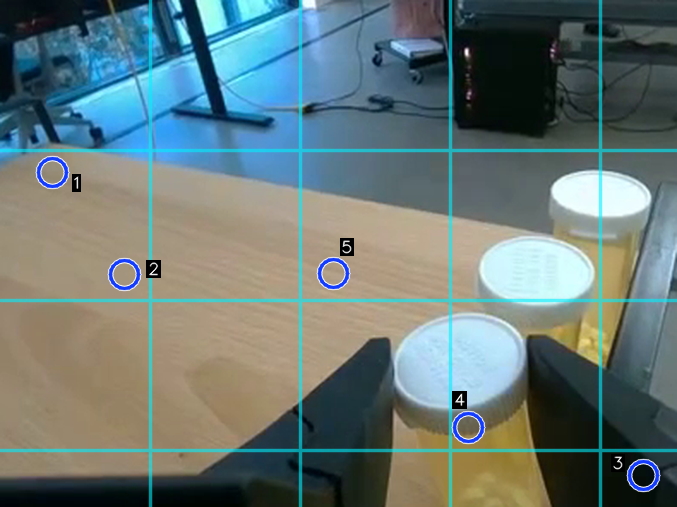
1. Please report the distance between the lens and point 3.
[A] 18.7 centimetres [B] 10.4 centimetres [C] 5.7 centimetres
C
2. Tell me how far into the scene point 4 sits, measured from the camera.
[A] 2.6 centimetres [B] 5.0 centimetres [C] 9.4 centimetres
C
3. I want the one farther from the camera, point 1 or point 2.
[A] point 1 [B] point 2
A
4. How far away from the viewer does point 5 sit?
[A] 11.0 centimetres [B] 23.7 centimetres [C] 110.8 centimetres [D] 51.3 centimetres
B
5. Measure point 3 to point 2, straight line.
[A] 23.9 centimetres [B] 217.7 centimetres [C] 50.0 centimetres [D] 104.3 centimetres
A
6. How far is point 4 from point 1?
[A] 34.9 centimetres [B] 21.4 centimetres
A
